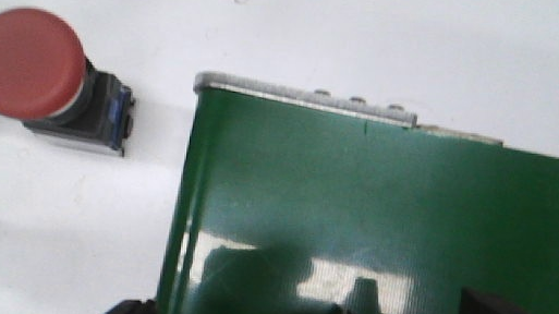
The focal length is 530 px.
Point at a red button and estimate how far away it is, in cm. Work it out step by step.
Pixel: (25, 58)
Edge pixels: (2, 112), (51, 15)
Size in pixels = √((51 - 2)² + (112 - 15)²) = 109 px
Physical size ≈ 3.7 cm
Distance from the camera = focal length · physical size / size in pixels = 530 · 3.7 / 109 = 18.0 cm
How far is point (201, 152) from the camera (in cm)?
18.8
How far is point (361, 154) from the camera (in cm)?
19.0
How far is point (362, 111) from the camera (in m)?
0.191
